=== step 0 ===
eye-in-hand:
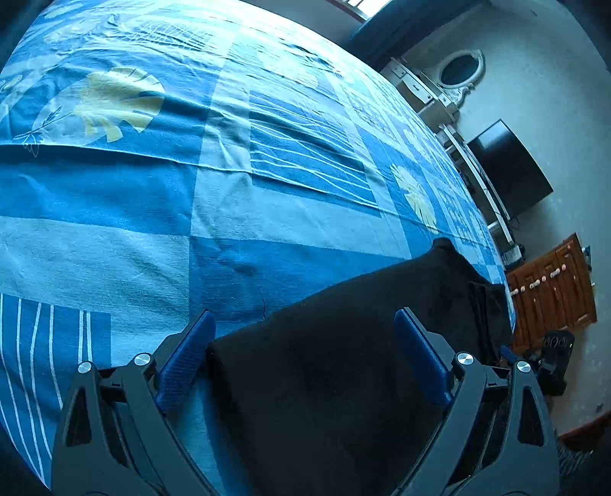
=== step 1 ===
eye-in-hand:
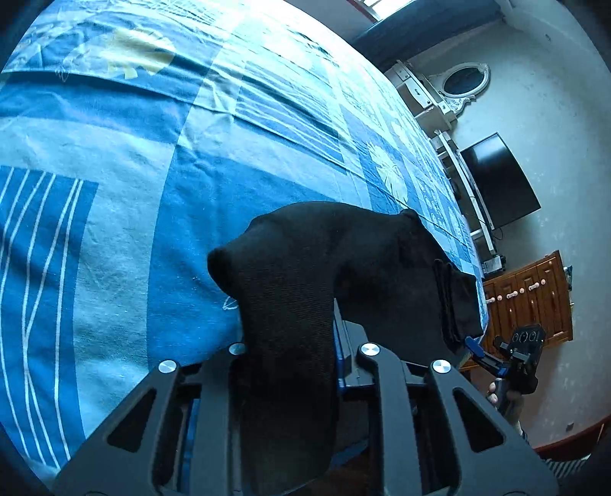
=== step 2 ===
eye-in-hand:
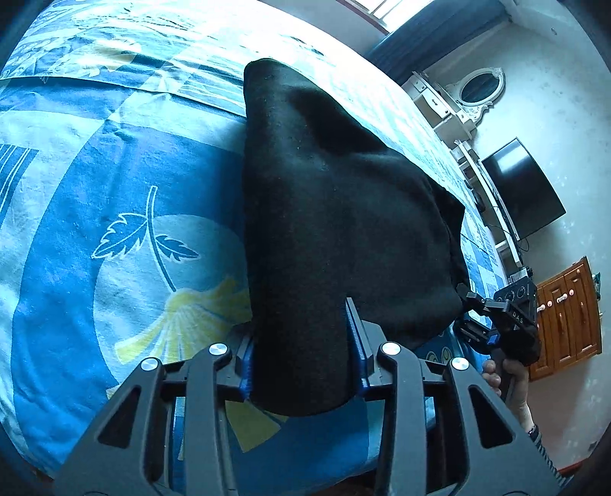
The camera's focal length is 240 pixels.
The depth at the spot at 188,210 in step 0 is 12.5 centimetres.
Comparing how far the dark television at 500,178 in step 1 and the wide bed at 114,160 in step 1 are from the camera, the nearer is the wide bed.
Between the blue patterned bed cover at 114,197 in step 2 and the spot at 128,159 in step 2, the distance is 3.3 centimetres.
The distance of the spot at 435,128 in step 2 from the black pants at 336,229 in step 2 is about 251.5 centimetres.
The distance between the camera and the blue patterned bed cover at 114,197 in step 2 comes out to 10.2 centimetres.
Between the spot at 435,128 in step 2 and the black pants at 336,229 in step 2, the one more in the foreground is the black pants at 336,229 in step 2.
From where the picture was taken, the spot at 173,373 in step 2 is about 6.5 centimetres away.
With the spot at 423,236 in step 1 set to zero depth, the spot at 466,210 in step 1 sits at 140.9 centimetres.
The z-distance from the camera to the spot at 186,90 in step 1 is 15.6 centimetres.
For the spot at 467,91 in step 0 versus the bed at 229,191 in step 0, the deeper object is the spot at 467,91 in step 0.
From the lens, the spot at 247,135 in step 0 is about 18.4 centimetres away.
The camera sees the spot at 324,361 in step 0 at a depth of 11.4 centimetres.
